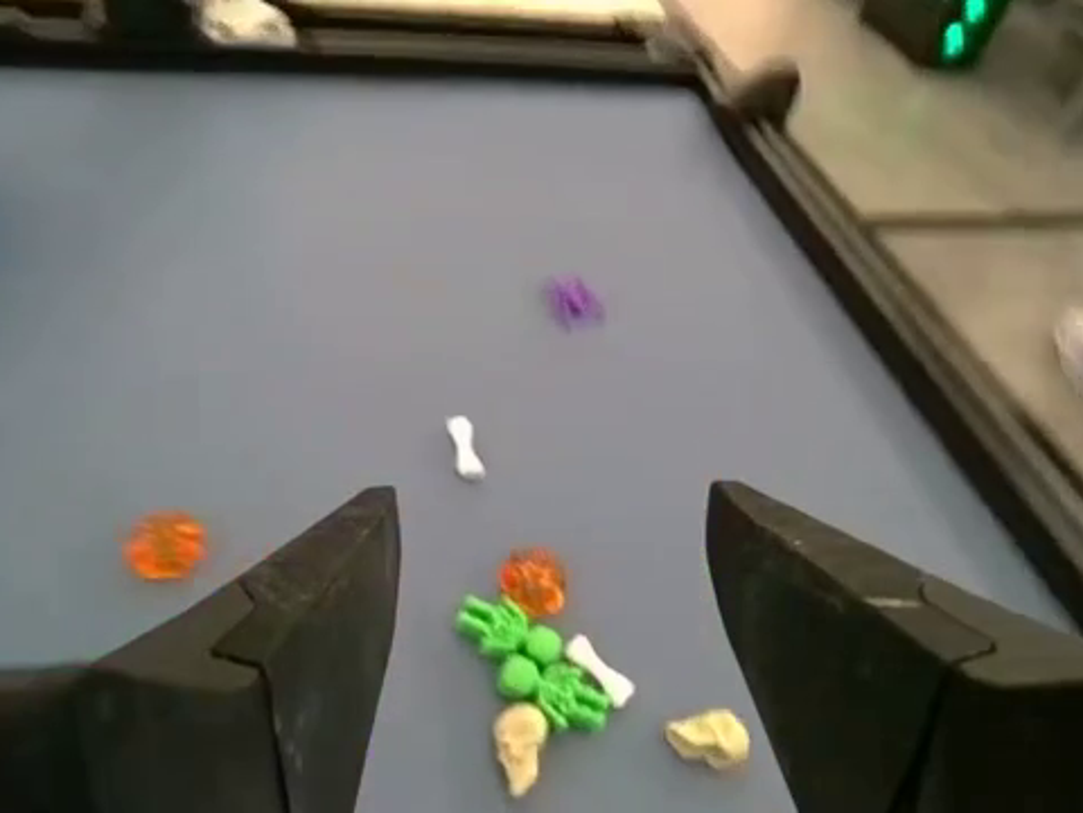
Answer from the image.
Input: Measured side to side, is the orange pumpkin at x=163, y=543 larger than 50 mm? Return a boolean.
Output: false
Input: How far is the orange pumpkin at x=163, y=543 from the white bone at x=465, y=448?
Output: 115 mm
Input: How far into the scene is the white bone at x=465, y=448, counting from the camera?
Output: 292 mm
Input: So how far away from us is the orange pumpkin at x=163, y=543 in this picture?
Output: 246 mm
